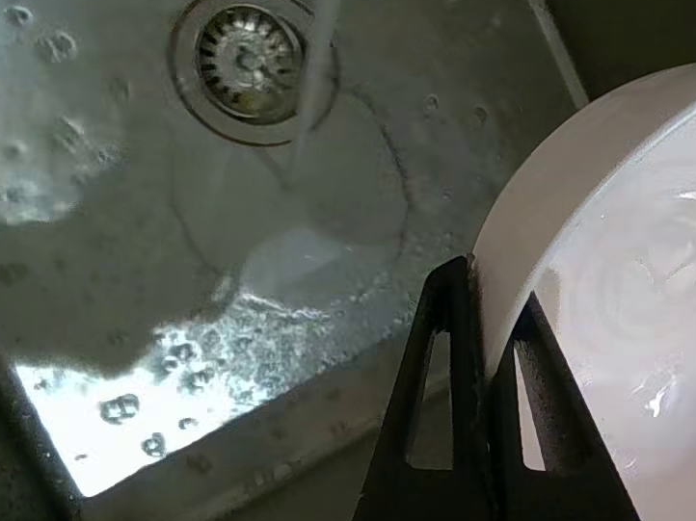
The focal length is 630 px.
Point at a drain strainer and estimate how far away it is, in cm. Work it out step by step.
Pixel: (242, 28)
Edge pixels: (171, 52), (302, 71)
Apparent size = √((302 - 171)² + (71 - 52)²) = 132 px
True size ≈ 9.2 cm
Depth = focal length · true size / apparent size = 630 · 9.2 / 132 = 43.9 cm
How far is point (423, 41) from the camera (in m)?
0.495
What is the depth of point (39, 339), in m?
0.401
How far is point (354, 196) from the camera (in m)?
0.472
